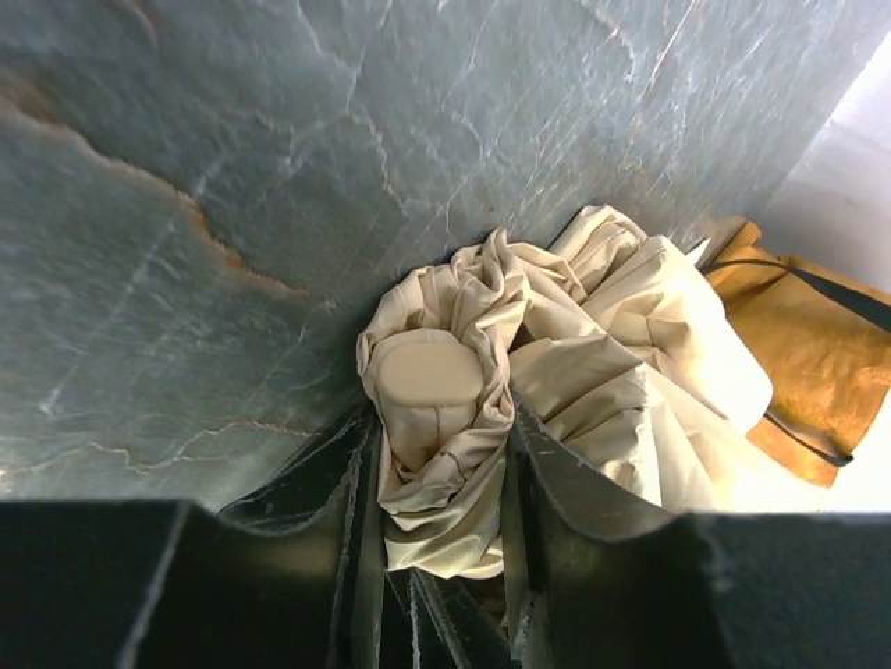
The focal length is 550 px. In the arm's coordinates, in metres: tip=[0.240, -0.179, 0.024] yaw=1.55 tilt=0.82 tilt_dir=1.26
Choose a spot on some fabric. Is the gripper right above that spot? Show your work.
Fabric: at (627, 370)
Where the gripper would land: (399, 365)
Gap right in the picture ~ 0.037 m
Gap up in the picture ~ 0.011 m
Picture right, in the arm's axes = (cos(yaw), sin(yaw)) = (cos(1.55), sin(1.55)) = (0.021, 1.000)
Picture up, in the arm's axes = (-sin(yaw), cos(yaw)) = (-1.000, 0.021)
Move = gap right * picture right + gap up * picture up = 0.037 * (0.021, 1.000) + 0.011 * (-1.000, 0.021) = (-0.010, 0.037) m
Goal = tip + move = (0.240, -0.179) + (-0.010, 0.037) = (0.230, -0.142) m
Distance to move = sqrt((-0.010)**2 + 0.037**2) = 0.038 m
Lined up (within 0.02 m)? 0.038 >= 0.02, so no
